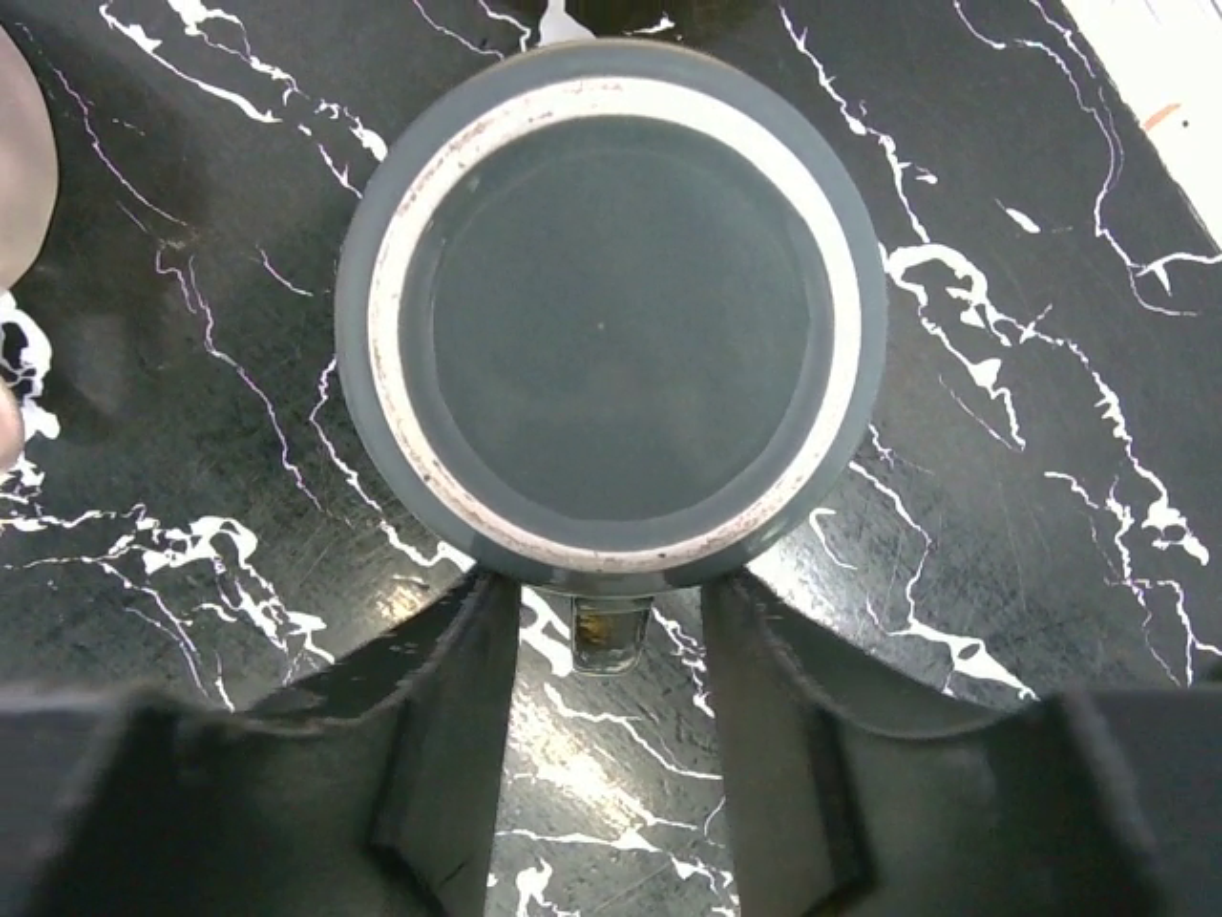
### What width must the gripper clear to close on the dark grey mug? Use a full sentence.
For the dark grey mug, the width is 8.2 cm.

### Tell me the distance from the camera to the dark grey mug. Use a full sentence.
The camera is separated from the dark grey mug by 10.8 cm.

